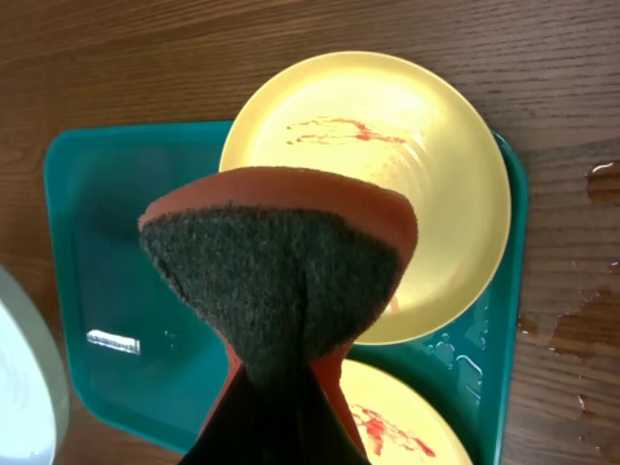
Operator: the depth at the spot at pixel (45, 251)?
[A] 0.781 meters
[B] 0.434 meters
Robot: B
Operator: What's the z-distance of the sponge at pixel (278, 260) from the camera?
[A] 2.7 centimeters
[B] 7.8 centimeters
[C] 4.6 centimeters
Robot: B
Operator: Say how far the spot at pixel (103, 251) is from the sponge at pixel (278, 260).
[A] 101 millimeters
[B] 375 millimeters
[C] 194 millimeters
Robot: B
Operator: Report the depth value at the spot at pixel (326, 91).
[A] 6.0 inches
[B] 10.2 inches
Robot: B
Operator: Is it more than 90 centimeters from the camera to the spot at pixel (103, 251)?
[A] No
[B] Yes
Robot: A
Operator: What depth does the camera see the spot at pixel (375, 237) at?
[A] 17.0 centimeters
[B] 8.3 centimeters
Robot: B
